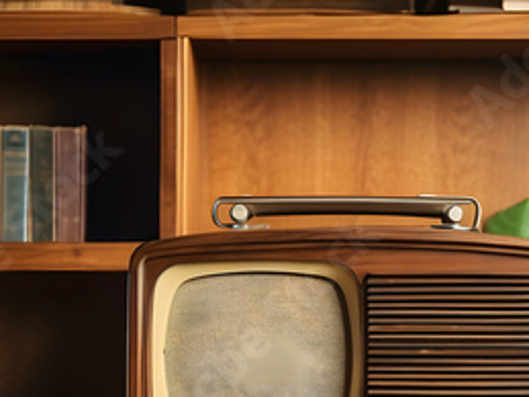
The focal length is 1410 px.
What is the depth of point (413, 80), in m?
1.462
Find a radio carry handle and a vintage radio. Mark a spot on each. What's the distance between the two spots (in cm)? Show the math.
Radio carry handle: at (348, 207), depth ≈ 126.6 cm
Vintage radio: at (348, 381), depth ≈ 121.8 cm
Difference in the image plane ≈ 15.4 cm
Depth difference = 126.6 − 121.8 = 4.8 cm
Distance = √(difference in the image plane² + depth difference²) = √(15.4² + 4.8²) = 16.1 cm
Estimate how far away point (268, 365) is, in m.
1.210
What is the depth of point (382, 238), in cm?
120.5
